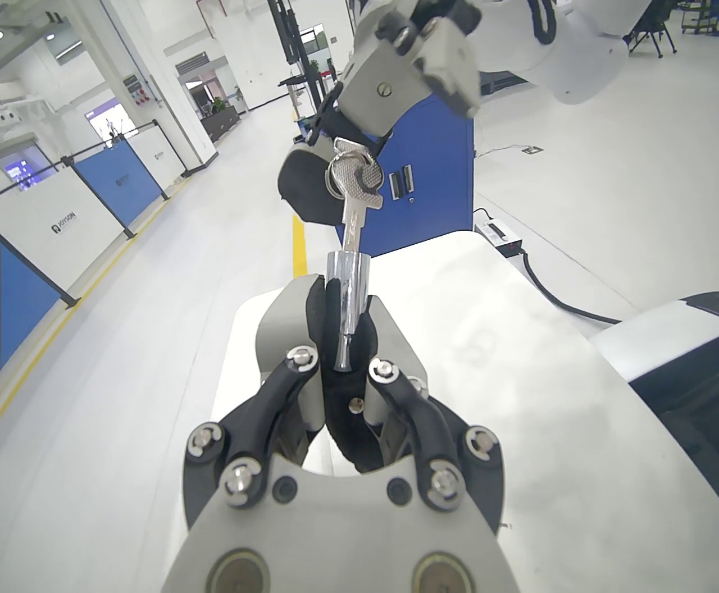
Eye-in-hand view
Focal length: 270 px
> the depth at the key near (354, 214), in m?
Around 0.128 m.
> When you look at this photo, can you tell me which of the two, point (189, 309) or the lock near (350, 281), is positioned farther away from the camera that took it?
Point (189, 309).
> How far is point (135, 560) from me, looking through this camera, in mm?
Around 840 mm.
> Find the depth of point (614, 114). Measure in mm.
Around 2160 mm.
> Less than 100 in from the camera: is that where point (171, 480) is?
Yes.
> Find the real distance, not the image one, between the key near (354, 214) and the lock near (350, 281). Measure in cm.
Around 3.9 cm.
